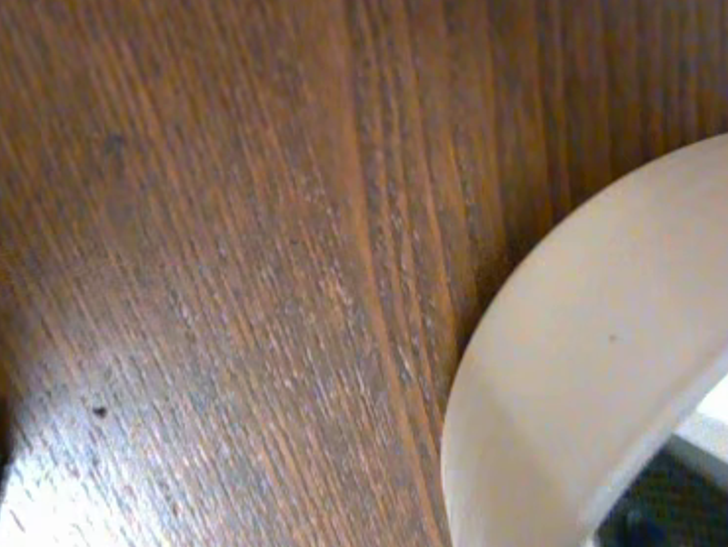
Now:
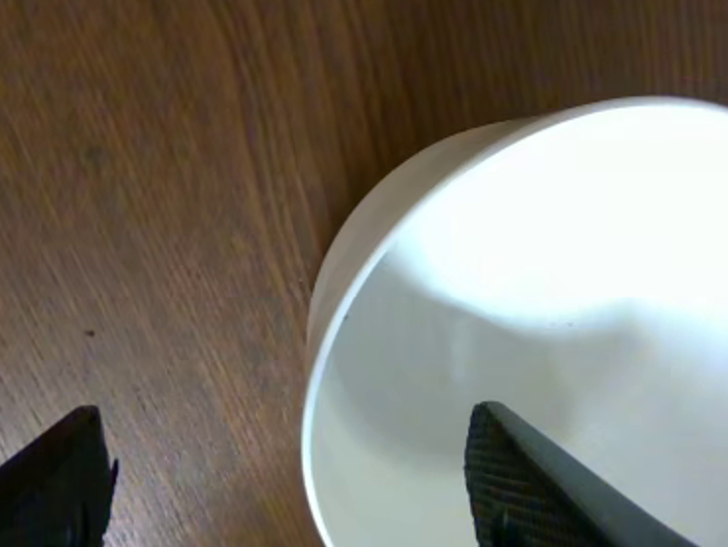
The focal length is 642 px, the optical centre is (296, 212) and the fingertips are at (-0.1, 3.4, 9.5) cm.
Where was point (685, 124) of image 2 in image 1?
out of view
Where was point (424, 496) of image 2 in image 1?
out of view
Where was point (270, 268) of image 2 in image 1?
[373, 323]
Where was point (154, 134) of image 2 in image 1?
[211, 116]
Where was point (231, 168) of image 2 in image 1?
[328, 173]
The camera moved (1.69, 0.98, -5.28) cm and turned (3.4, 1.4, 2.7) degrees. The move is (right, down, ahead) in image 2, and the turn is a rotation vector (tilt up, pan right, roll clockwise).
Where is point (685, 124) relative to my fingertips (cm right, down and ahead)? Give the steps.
Match in image 1: out of view, so can't triangulate
Estimated depth ≈ 12.1 cm
Right of the camera = (x - centre x) * depth / focal length = (685 - 296) * 12.1 / 642 = 7.3 cm
Down from the camera = (y - centre y) * depth / focal length = (124 - 212) * 12.1 / 642 = -1.7 cm
Offset = (right, down, depth) - fingertips = (7.3, -1.7, 12.1) - (-0.1, 3.4, 9.5) = (7.4, -5.1, 2.6) cm
Is that point where the fingertips would close? no
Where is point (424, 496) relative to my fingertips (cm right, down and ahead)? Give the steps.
Match in image 1: out of view, so can't triangulate
Estimated depth ≈ 16.0 cm
Right of the camera = (x - centre x) * depth / focal length = (424 - 296) * 16.0 / 642 = 3.2 cm
Down from the camera = (y - centre y) * depth / focal length = (496 - 212) * 16.0 / 642 = 7.1 cm
Offset = (right, down, depth) - fingertips = (3.2, 7.1, 16.0) - (-0.1, 3.4, 9.5) = (3.3, 3.7, 6.5) cm
Is that point where the fingertips would close? no
